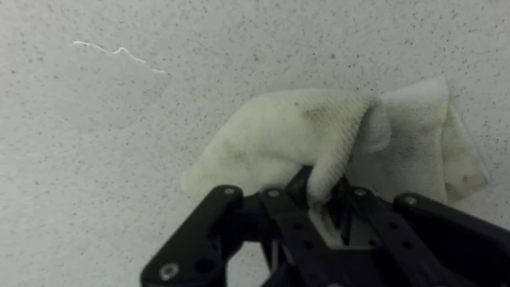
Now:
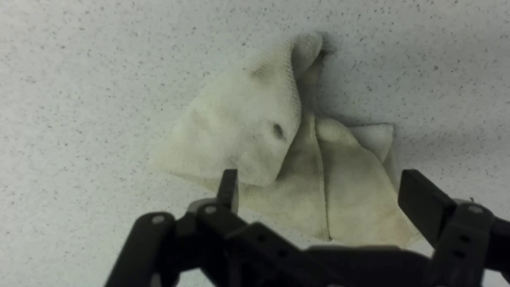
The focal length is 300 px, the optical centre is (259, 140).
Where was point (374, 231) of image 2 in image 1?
hidden
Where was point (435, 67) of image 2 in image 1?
[334, 55]
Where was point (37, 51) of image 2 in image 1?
out of view
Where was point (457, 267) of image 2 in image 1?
on the gripper
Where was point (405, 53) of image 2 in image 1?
[303, 26]
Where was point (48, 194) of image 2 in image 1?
out of view
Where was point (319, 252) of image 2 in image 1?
on the gripper
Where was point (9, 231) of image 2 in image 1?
out of view
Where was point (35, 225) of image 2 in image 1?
out of view
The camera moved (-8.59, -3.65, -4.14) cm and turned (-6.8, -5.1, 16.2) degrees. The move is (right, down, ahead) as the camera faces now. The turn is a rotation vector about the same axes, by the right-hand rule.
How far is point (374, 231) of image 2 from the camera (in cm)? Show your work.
Same point in image 1: hidden, so can't triangulate
Depth ≈ 24.5 cm
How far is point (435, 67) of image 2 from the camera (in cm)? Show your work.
Same point in image 1: (334, 55)
Lens distortion: small
Corrected for the turn = (334, 55) rotated by (6.8, 5.1, -16.2) degrees = (333, -10)
Disparity in x = 333 − 435 = -102 px
Pixels from centre = 333 − 259 = 74 px
Depth = (focal length × move right − pixels from centre × move ahead) ÷ disparity = (300 × (-8.59) − 74 × (-4.14)) ÷ (-102) = (-2577 − (-306.36)) ÷ (-102) = -2270.64 ÷ (-102) = 22.3 cm
